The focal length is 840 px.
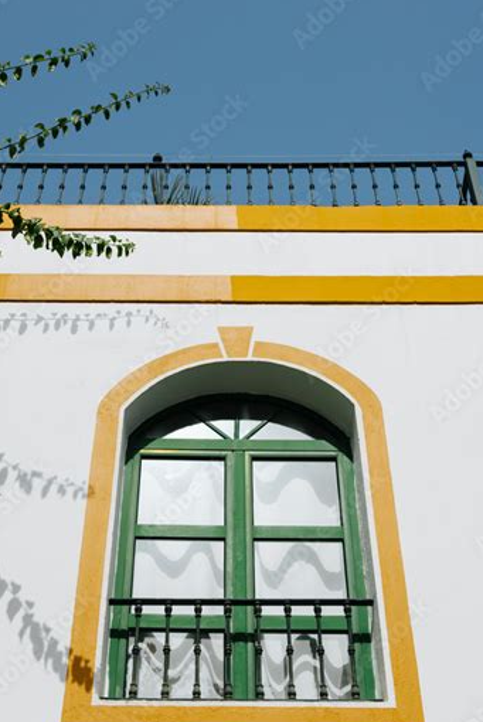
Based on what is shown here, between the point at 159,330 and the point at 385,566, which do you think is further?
the point at 159,330

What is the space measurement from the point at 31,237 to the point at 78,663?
7.40 feet

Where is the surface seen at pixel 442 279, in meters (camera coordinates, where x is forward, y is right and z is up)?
(6.14, 1.47, 0.60)

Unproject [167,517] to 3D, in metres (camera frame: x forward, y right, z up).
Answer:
(5.37, -0.47, -1.00)

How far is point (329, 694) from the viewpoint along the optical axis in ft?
15.4

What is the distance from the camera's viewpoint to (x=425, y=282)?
613 cm

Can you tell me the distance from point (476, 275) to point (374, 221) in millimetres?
900

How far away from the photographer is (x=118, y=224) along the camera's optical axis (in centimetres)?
650

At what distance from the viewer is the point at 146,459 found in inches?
223

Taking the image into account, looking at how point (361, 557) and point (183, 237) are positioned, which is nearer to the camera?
point (361, 557)

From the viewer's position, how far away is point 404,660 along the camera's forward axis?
14.6ft

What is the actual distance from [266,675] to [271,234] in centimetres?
326

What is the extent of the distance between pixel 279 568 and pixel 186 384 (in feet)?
4.67

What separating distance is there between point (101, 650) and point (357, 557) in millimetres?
1651

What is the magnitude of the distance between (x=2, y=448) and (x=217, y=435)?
146cm

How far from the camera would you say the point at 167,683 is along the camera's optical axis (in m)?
4.43

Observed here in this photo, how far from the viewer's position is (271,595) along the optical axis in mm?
5037

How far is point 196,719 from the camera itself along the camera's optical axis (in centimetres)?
419

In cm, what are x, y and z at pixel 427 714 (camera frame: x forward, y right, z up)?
(426, 94, -179)

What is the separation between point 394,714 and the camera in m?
4.24

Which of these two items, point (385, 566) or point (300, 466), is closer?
point (385, 566)
